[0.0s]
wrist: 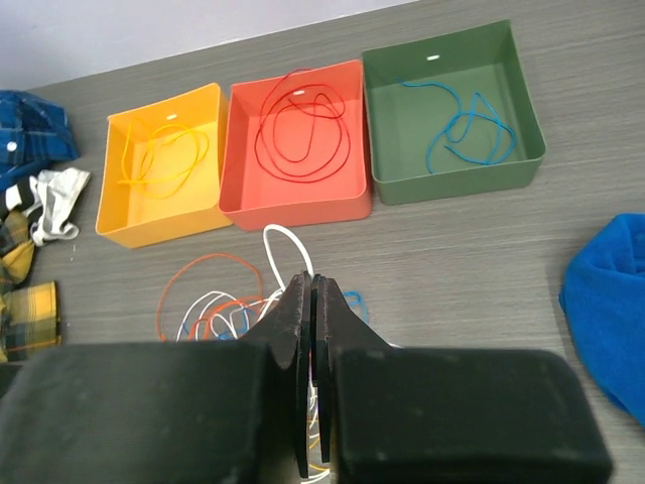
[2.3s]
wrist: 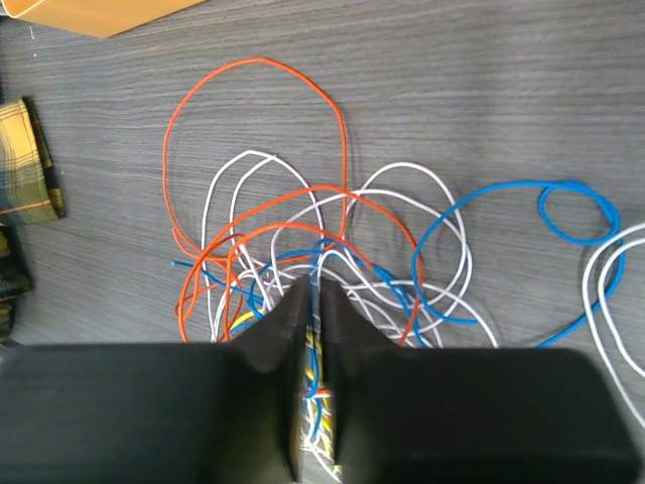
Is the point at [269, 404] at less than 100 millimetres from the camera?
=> yes
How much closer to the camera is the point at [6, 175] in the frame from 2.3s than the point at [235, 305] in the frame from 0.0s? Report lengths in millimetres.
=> 141 millimetres
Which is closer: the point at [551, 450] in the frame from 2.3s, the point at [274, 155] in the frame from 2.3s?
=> the point at [551, 450] in the frame from 2.3s
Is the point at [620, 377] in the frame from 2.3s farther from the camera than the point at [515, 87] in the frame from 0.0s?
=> no
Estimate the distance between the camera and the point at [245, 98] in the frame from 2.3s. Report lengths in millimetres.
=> 235 millimetres
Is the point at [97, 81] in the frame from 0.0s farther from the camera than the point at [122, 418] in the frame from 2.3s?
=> yes
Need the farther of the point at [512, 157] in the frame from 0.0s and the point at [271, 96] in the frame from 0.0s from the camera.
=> the point at [271, 96] in the frame from 0.0s
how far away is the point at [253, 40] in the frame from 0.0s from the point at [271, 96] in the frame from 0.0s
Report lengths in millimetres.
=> 184 millimetres
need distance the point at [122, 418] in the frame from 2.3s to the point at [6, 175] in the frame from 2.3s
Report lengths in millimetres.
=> 420 millimetres
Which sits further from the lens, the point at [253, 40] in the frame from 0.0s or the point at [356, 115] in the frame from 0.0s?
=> the point at [253, 40] in the frame from 0.0s
